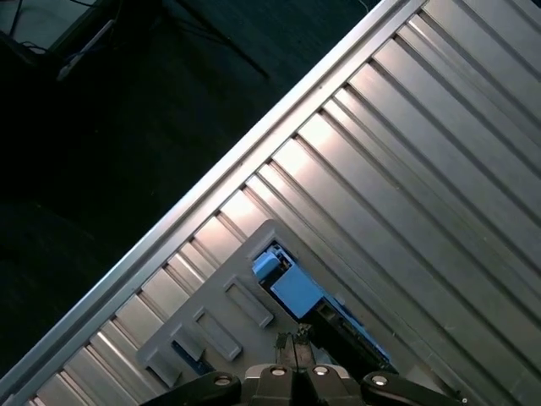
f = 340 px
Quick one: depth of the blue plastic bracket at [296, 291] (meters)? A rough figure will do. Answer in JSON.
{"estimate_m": 0.20}
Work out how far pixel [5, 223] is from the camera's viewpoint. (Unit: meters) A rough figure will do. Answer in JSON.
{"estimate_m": 1.18}
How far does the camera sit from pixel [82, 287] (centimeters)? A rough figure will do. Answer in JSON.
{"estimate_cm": 116}
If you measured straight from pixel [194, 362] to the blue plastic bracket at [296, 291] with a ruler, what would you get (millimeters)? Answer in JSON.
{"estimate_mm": 182}
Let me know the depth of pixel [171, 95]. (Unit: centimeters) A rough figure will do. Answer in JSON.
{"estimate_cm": 118}
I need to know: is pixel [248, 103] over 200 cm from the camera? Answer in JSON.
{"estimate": false}
